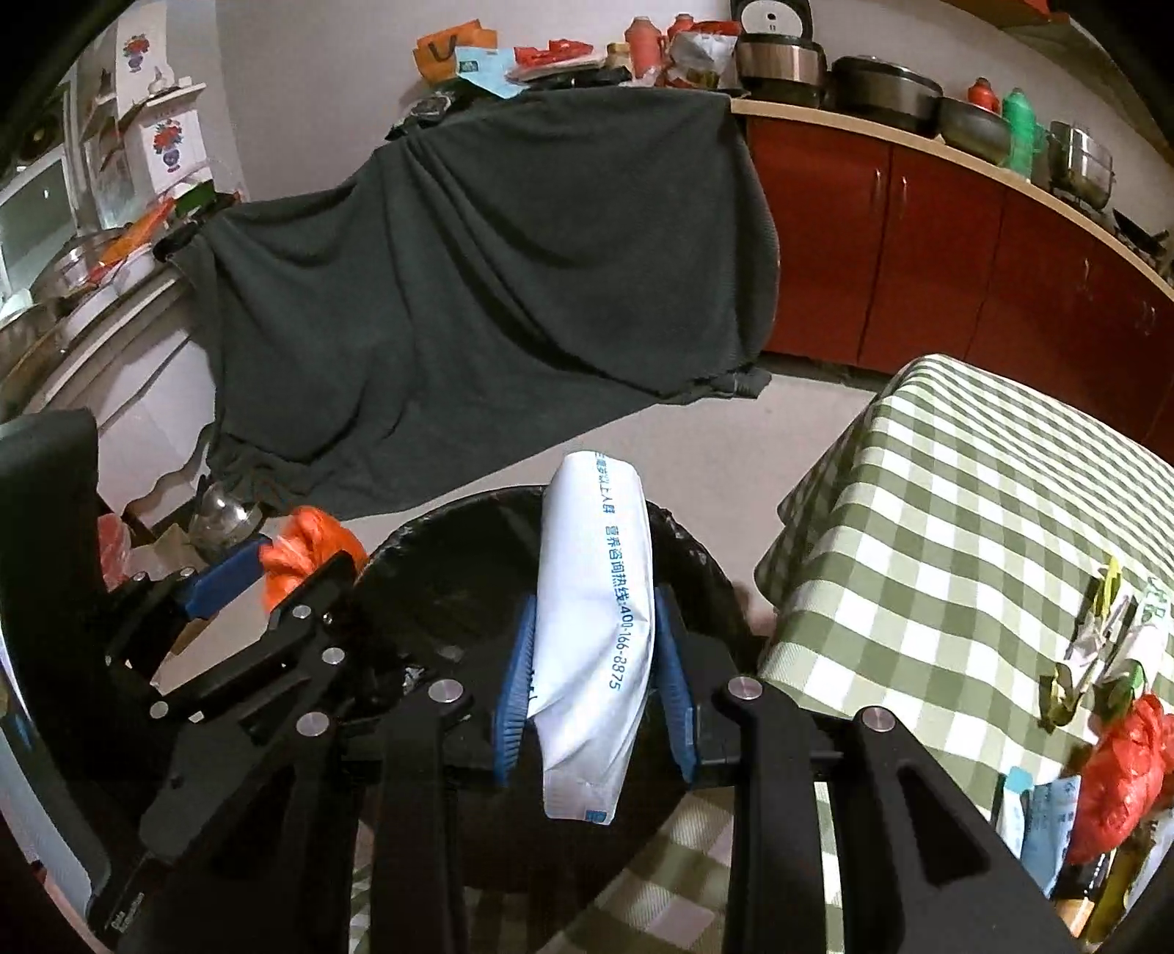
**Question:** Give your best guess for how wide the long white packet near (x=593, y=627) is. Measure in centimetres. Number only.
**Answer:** 2.8

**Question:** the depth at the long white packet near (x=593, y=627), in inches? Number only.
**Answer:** 4.1

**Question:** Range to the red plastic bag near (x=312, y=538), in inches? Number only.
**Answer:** 6.3

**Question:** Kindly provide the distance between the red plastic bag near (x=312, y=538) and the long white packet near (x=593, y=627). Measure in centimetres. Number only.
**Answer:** 13.1

